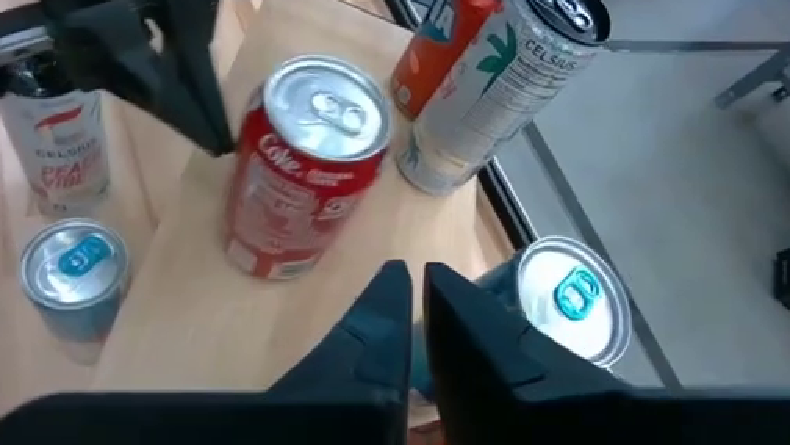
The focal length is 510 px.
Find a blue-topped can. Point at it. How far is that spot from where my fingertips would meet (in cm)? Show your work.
Where the fingertips would meet: pixel (428, 286), depth ~ 10.9 cm
Blue-topped can: pixel (74, 260), depth ~ 27.0 cm
Forward = object depth - fingertip depth = 27.0 - 10.9 = 16.1 cm
Right of the fingertips ~ -17.4 cm
Down from the fingertips ~ 1.4 cm
Straight-line distance = sqrt(forward**2 + right**2 + down**2) = sqrt(16.1**2 + (-17.4)**2 + 1.4**2) = 23.7 cm
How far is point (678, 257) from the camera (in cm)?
194.8
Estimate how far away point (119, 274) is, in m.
0.28
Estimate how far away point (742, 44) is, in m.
3.07
